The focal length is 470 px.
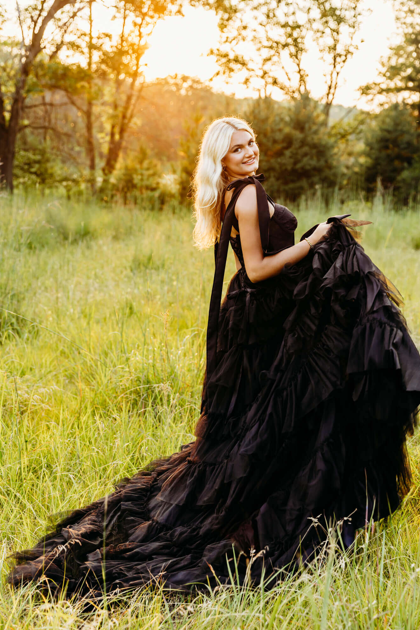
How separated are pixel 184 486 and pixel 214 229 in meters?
1.35

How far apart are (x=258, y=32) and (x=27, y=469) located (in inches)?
907

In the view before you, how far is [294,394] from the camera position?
2.03 m

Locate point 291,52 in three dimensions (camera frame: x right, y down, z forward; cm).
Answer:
(371, -1186, 2126)

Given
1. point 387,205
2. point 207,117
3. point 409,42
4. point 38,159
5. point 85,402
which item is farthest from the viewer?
point 409,42

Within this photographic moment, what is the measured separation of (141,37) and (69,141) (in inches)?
387

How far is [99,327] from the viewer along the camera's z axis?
398 cm

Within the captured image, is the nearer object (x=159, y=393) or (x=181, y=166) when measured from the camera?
(x=159, y=393)

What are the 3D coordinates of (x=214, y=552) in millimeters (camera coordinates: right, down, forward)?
(18, 991, 1959)

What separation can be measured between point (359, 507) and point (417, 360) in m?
0.68

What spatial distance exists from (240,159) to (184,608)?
2.04m

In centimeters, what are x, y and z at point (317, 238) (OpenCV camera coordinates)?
(50, -35, 217)

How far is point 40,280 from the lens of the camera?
5.15 meters

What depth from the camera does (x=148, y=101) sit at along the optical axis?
654 inches

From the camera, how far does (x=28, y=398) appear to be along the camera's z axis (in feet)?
10.5

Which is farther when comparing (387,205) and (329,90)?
(329,90)

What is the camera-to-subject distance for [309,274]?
208cm

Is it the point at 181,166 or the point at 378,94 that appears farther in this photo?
the point at 378,94

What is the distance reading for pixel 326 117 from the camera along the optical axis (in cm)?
2128

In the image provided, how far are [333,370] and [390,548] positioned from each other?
0.75 m

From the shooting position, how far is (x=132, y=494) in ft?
7.89

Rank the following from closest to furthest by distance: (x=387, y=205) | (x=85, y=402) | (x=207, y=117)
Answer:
1. (x=85, y=402)
2. (x=387, y=205)
3. (x=207, y=117)

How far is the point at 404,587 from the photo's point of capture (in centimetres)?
166
